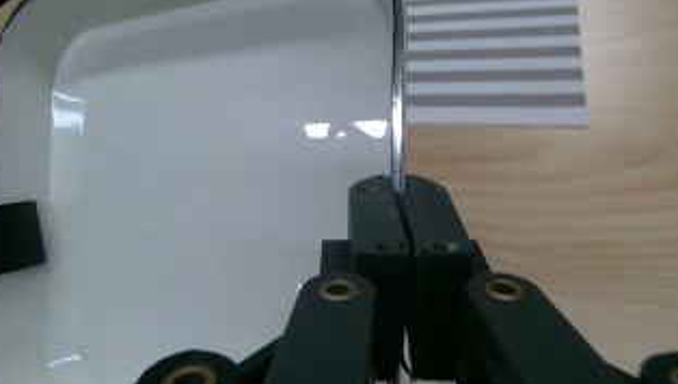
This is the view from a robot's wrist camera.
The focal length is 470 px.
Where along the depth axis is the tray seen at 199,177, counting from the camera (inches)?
Roughly 6.9in.
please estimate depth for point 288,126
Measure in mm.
Estimated at 165mm.
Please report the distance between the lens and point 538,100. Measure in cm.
Roughly 24.7cm from the viewpoint.
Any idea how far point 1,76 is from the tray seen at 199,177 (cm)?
Around 9.3cm.
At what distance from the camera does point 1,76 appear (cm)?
I'd estimate 18.9cm.
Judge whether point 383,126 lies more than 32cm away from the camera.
no
